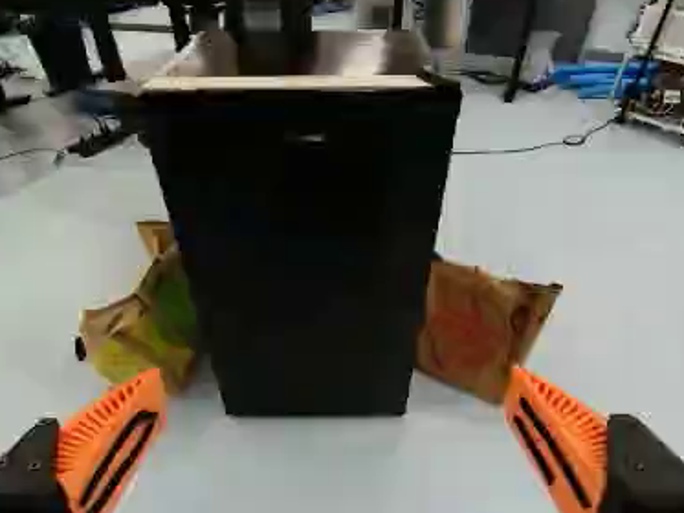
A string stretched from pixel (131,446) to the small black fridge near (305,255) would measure 0.6 m.
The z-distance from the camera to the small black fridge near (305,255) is 0.8 m.
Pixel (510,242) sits 1.7 m from the camera.
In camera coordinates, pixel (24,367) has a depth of 1.2 m.
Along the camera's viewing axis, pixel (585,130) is 2.6 m out.
